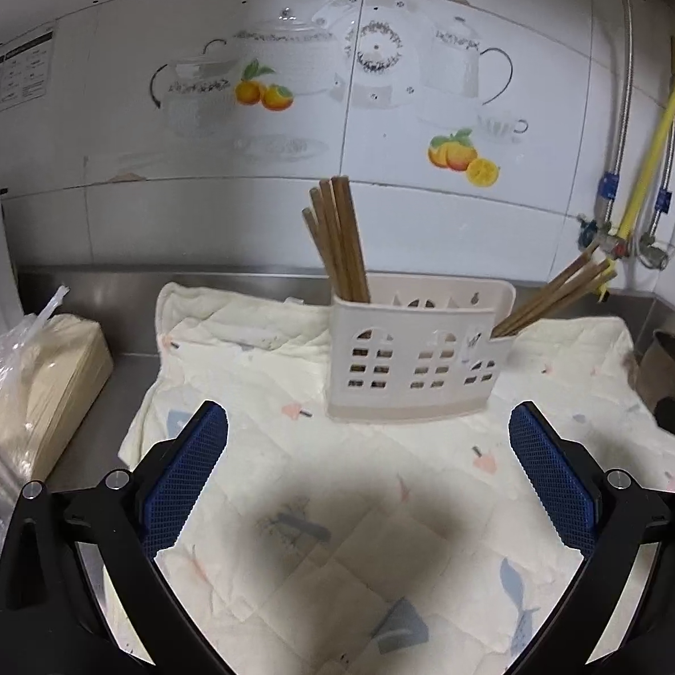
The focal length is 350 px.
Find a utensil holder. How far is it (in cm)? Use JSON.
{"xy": [416, 352], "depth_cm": 32.1}
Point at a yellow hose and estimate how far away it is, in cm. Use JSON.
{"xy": [638, 195], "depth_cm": 41.3}
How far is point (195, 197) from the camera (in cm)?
35.7
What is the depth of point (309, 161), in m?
0.364
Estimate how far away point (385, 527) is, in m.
0.247
